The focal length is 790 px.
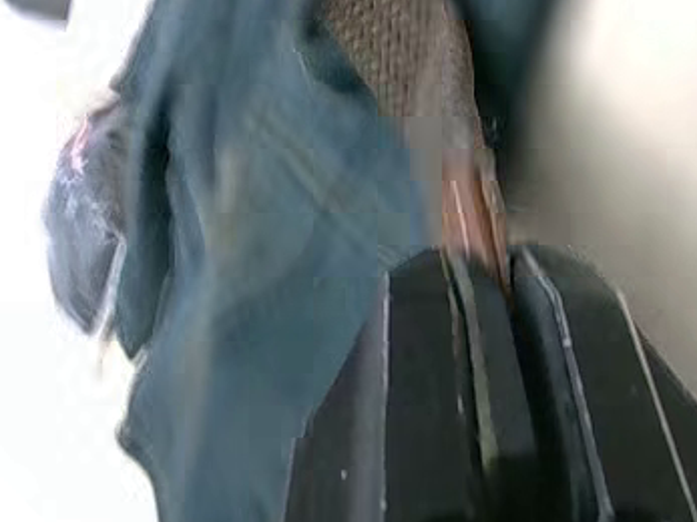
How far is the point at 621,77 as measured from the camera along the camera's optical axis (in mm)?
112

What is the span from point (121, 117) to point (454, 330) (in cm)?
64.3

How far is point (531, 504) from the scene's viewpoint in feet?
0.201

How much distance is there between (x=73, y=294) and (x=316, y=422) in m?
0.601

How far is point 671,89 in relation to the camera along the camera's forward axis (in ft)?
0.340

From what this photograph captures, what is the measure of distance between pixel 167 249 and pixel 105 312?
26.0 cm

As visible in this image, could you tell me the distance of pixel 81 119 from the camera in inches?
29.35

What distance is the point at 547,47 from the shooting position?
126mm

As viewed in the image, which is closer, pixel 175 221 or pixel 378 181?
pixel 378 181

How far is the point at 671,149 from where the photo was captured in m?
0.102

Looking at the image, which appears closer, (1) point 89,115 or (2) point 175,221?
(2) point 175,221

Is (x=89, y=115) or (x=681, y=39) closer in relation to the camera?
(x=681, y=39)

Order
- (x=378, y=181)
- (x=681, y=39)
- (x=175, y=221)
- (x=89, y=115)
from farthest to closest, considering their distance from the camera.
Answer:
(x=89, y=115) > (x=175, y=221) > (x=378, y=181) > (x=681, y=39)

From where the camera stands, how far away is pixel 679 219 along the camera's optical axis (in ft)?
0.327

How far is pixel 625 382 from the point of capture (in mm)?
63

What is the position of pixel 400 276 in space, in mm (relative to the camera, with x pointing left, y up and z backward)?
(-5, -1, -76)

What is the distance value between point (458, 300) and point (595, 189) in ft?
0.168

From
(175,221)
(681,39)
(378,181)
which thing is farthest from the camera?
(175,221)

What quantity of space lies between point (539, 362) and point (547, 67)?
0.234 feet

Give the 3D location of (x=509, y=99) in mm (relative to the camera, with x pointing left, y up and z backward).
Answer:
(-27, 27, -130)

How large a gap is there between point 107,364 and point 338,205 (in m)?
0.530

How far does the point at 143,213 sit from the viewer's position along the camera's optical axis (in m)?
0.379

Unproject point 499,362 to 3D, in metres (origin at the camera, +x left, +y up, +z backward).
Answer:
(-0.013, -0.009, -0.068)
